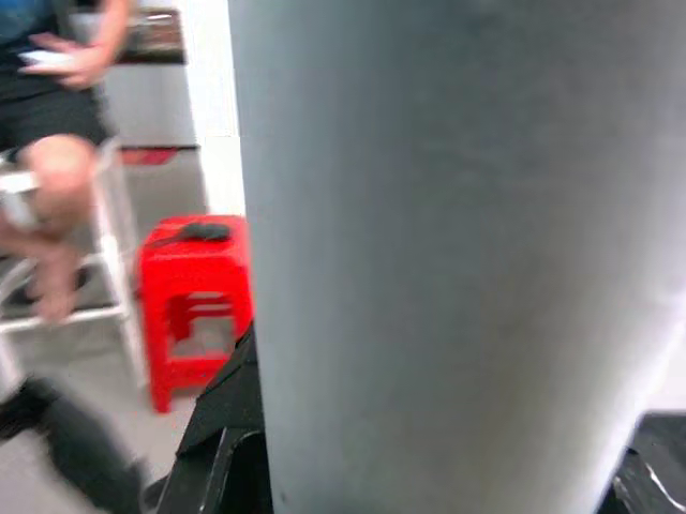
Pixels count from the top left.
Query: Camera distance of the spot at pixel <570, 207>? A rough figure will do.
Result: about 4 centimeters
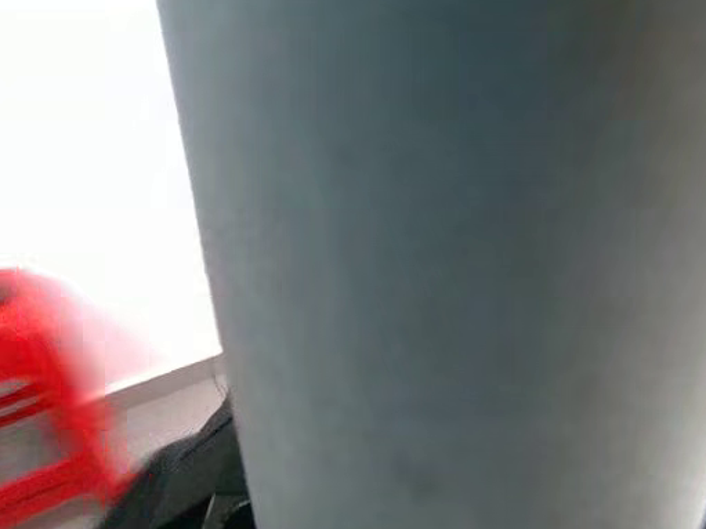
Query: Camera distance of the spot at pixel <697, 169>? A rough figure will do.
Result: about 4 centimeters
